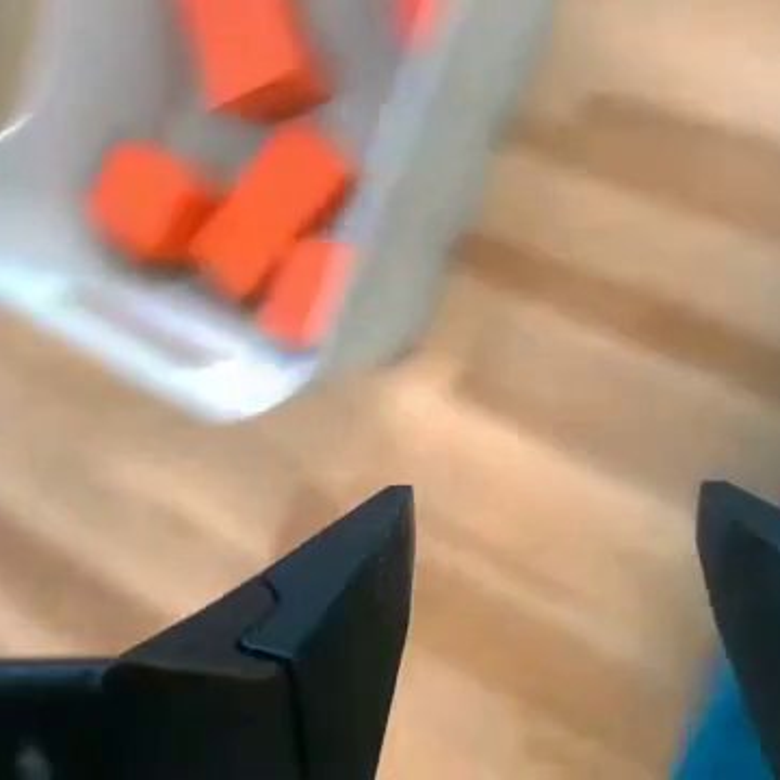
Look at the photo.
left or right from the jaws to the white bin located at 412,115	Left
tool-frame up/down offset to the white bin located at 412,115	Up by 6 cm
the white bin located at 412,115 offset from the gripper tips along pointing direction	8 cm
